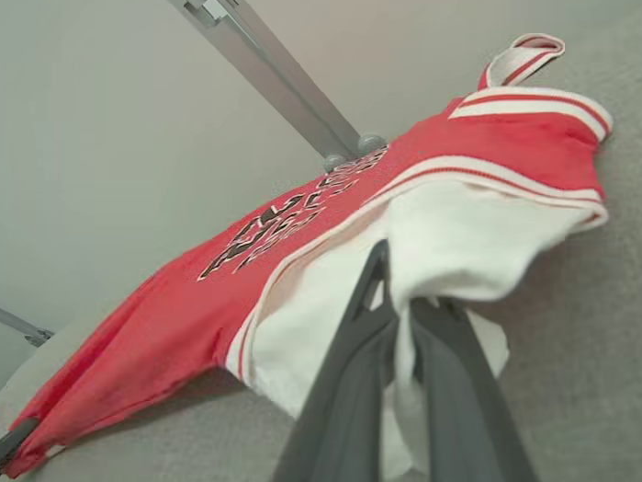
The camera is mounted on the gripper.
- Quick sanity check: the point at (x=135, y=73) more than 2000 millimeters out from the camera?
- No.
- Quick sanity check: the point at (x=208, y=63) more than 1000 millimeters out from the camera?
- No.
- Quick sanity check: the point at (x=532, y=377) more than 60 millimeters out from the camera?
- Yes.
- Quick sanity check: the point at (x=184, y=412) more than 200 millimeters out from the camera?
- Yes.
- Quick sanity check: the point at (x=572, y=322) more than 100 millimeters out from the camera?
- Yes.
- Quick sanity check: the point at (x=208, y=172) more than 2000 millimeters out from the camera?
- No.
